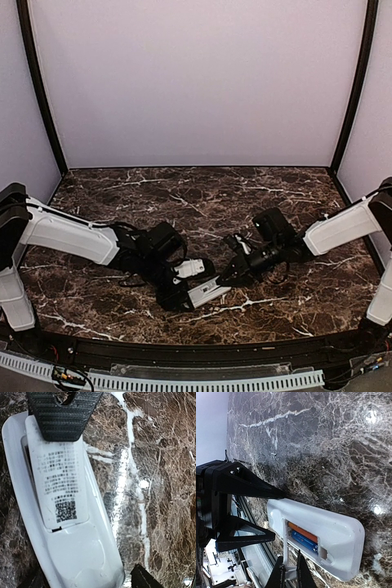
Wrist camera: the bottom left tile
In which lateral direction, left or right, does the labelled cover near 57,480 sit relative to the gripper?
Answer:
left
